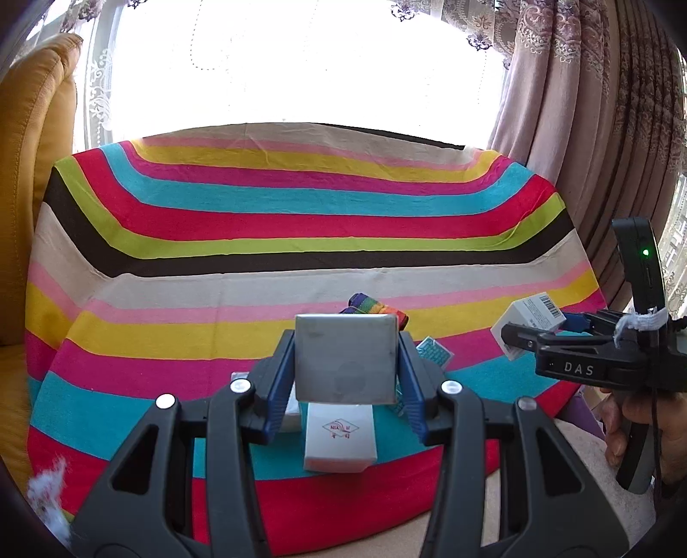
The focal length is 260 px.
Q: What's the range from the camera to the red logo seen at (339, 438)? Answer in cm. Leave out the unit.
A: 12.5
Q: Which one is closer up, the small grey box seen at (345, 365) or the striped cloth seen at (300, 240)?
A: small grey box
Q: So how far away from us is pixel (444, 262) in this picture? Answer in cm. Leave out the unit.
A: 37.9
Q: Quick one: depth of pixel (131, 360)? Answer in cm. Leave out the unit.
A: 16.9
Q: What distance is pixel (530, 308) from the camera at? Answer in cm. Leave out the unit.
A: 18.3
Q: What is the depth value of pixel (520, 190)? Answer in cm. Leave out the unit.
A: 46.9
